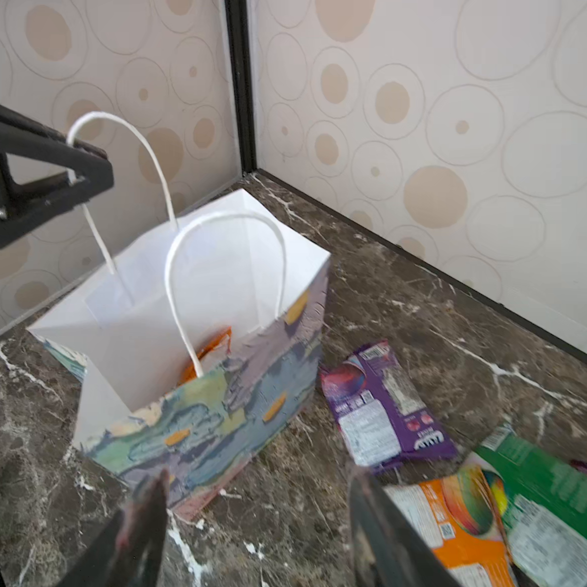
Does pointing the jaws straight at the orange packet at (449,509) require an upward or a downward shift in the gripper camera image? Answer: Down.
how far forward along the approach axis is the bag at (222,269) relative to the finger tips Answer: ~27.2 cm.
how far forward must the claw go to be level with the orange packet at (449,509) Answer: ~15.7 cm.
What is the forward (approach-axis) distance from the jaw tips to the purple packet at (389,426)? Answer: ~23.7 cm.
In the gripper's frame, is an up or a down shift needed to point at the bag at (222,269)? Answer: Down.
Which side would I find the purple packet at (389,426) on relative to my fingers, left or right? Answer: Right.
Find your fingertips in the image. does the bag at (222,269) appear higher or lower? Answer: Higher.
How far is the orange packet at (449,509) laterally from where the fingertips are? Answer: Right by 20.5 cm.
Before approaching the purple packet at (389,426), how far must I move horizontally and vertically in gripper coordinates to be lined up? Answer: Right by 16.5 cm, then down by 22.9 cm.
